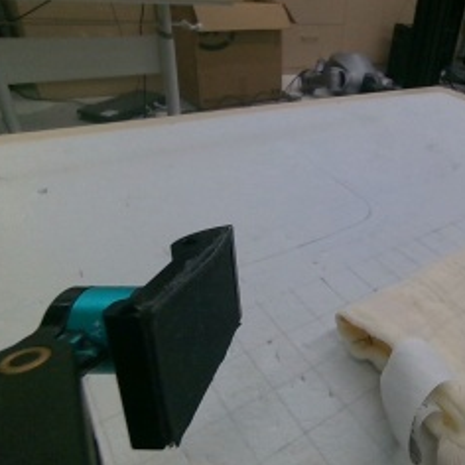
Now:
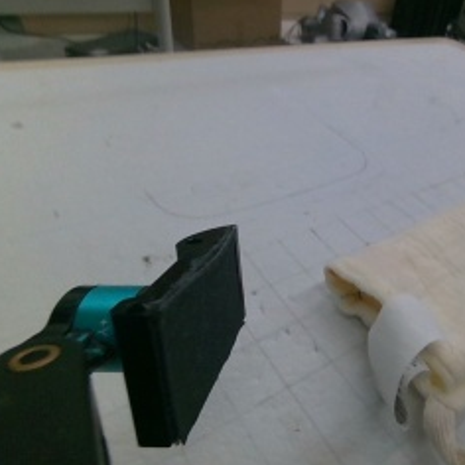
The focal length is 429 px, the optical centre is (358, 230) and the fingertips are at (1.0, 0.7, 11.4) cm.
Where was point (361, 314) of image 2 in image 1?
[372, 358]
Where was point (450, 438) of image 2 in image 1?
out of view
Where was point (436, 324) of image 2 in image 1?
[445, 365]
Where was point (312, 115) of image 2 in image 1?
[317, 167]
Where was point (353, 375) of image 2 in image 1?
[368, 419]
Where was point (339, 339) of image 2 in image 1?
[353, 384]
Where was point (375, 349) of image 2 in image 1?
[387, 392]
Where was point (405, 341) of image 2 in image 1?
[416, 383]
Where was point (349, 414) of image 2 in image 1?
[366, 458]
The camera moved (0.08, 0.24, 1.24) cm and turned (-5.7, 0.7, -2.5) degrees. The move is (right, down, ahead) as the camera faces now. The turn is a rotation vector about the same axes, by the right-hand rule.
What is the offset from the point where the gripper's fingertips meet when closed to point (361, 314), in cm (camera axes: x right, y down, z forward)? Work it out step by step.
Match in image 1: (372, 358)
Lens distortion: small
Without the rotation = (372, 358) rotated by (5.7, -0.7, 2.5) degrees = (362, 313)
Shift in x = 362 − 361 = 1 px, too small to triangulate
Depth by eye ≈ 18.4 cm
Right of the camera = (x − centre x) × depth / focal length = (361 − 358) × 18.4 / 429 = 0.1 cm
Down from the camera = (y − centre y) × depth / focal length = (314 − 230) × 18.4 / 429 = 3.6 cm
Offset = (right, down, depth) − fingertips = (0.1, 3.6, 18.4) − (1.0, 0.7, 11.4) = (-0.9, 2.9, 7.0) cm
Would closing now pinch that exact spot? no
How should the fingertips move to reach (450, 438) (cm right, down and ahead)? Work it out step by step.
Match in image 1: out of view, so can't triangulate
Depth by eye ≈ 14.8 cm
Right of the camera = (x − centre x) × depth / focal length = (450 − 358) × 14.8 / 429 = 3.2 cm
Down from the camera = (y − centre y) × depth / focal length = (438 − 230) × 14.8 / 429 = 7.2 cm
Offset = (right, down, depth) − fingertips = (3.2, 7.2, 14.8) − (1.0, 0.7, 11.4) = (2.2, 6.5, 3.4) cm
Would closing now pinch that exact spot? no
